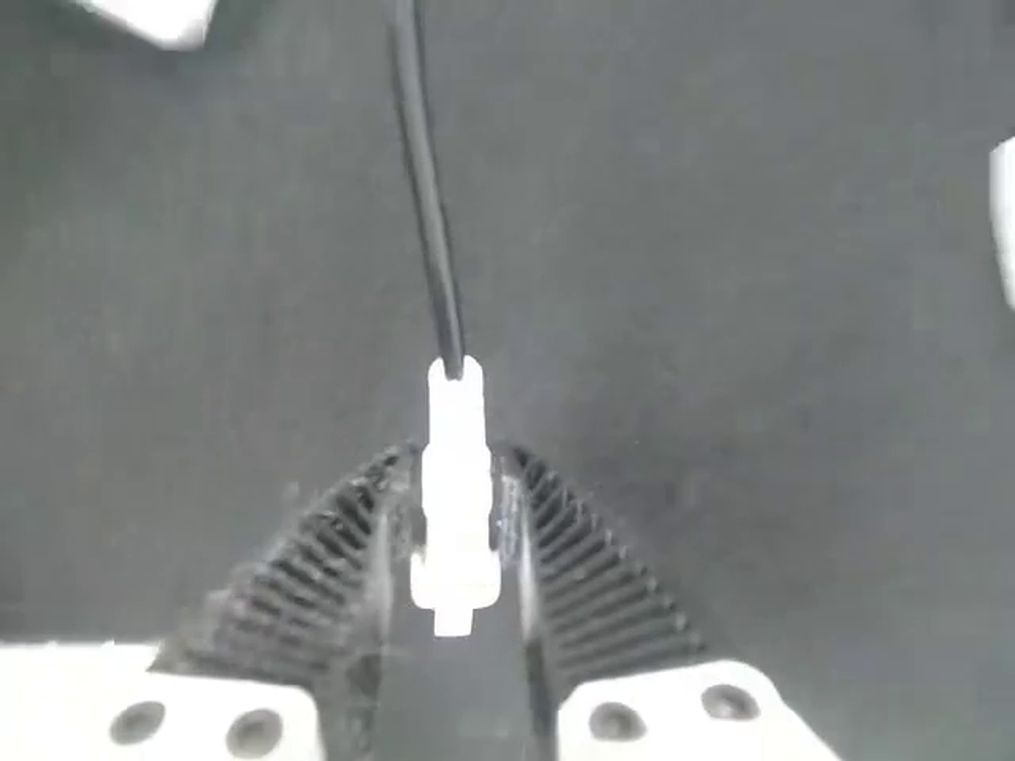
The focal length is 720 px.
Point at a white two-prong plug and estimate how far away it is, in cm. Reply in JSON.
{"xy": [454, 514], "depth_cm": 12.1}
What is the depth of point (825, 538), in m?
0.227
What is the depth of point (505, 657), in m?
0.223
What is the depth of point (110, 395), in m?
0.187
